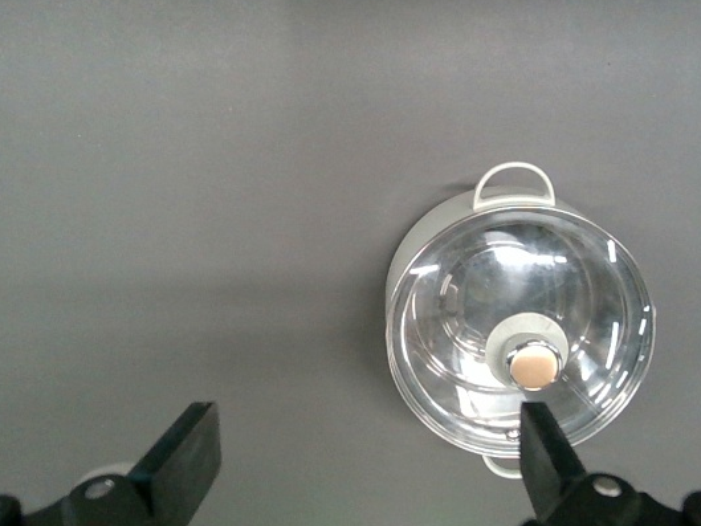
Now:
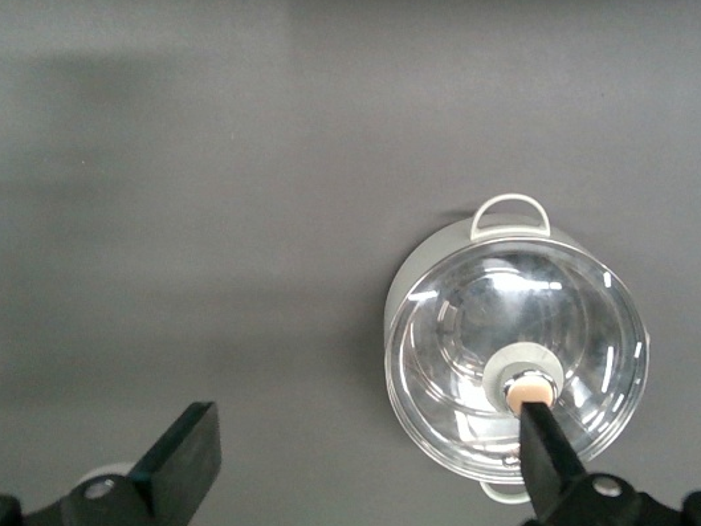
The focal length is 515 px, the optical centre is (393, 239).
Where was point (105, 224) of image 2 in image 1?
[103, 199]
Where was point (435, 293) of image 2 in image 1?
[437, 266]
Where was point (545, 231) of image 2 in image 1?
[549, 200]
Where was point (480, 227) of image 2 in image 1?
[483, 197]
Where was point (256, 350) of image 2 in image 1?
[256, 326]
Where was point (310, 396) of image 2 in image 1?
[312, 373]
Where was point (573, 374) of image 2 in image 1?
[578, 347]
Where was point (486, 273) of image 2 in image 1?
[489, 246]
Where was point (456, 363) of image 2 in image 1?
[458, 339]
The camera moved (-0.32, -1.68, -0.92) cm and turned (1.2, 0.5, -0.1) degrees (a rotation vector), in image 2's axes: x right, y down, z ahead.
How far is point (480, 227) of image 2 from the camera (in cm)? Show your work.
Same point in image 1: (483, 197)
Lens distortion: small
Corrected for the turn = (483, 197) rotated by (-1.2, -0.5, 0.1) degrees = (478, 208)
Parallax in y = 208 - 227 = -19 px
Pixels from centre = 208 - 239 = -31 px
Depth = (focal length * move down - pixels from centre * move ahead) / parallax = (515 * (-1.68) - (-31) * (-0.92)) / (-19) = (-865.2 - 28.52) / (-19) = -893.72 / (-19) = 47.0 cm
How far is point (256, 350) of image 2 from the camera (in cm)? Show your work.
Same point in image 1: (256, 326)
Lens distortion: small
Corrected for the turn = (256, 326) rotated by (-1.2, -0.5, 0.1) degrees = (250, 337)
Parallax in y = 337 - 350 = -13 px
Pixels from centre = 337 - 239 = 98 px
Depth = (focal length * move down - pixels from centre * move ahead) / parallax = (515 * (-1.68) - 98 * (-0.92)) / (-13) = (-865.2 - (-90.16)) / (-13) = -775.04 / (-13) = 59.6 cm
